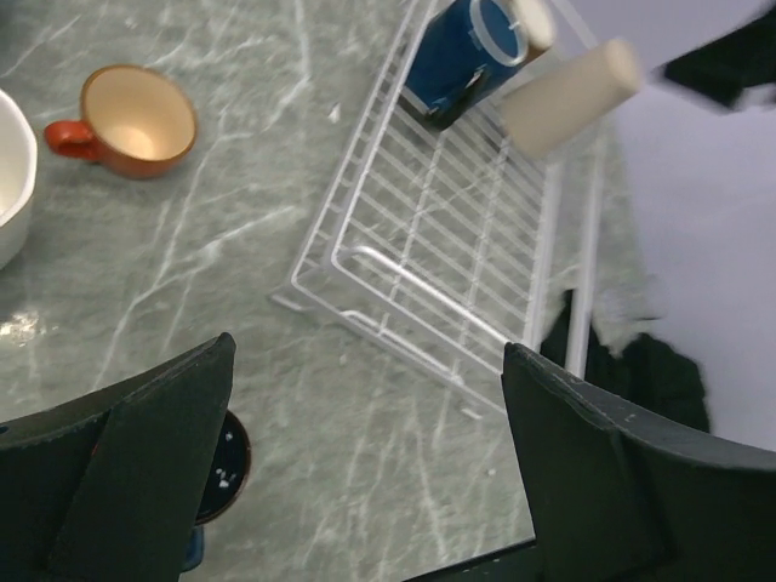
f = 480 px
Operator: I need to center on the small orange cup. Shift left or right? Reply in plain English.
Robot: To line up with the small orange cup, the gripper must shift left.
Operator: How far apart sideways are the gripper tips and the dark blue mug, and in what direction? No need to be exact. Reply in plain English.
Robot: The sideways correction needed to align the end effector with the dark blue mug is 76 mm to the right.
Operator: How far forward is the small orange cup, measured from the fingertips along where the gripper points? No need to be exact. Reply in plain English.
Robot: Along where the gripper points, the separation between its tips and the small orange cup is 184 mm.
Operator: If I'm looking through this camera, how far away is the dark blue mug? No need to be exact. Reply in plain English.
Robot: Seen from the camera, the dark blue mug lies at a depth of 401 mm.
